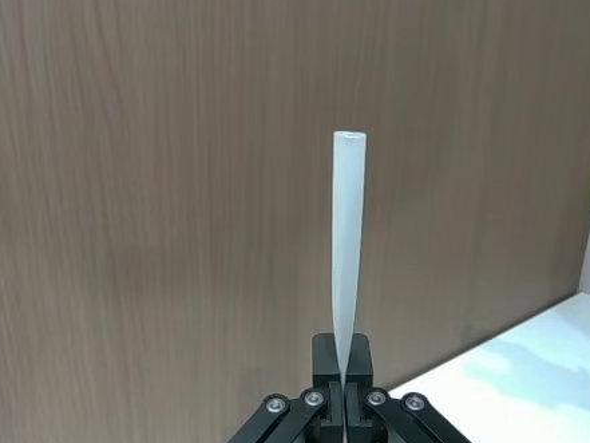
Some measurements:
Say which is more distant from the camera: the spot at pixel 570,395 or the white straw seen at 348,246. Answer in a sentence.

For the spot at pixel 570,395 versus the white straw seen at 348,246, the deeper object is the spot at pixel 570,395.

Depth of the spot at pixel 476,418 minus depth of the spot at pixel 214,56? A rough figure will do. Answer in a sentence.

The distance from the camera to the spot at pixel 476,418 minus the distance to the spot at pixel 214,56 comes out to 0.17 m.

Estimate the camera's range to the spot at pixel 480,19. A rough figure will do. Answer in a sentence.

In camera coordinates, the spot at pixel 480,19 has a depth of 0.47 m.

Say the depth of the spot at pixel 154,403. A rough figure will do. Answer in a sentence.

The depth at the spot at pixel 154,403 is 0.37 m.

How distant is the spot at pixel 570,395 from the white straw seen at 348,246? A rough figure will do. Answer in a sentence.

The real-world distance between the white straw seen at 348,246 and the spot at pixel 570,395 is approximately 0.51 m.

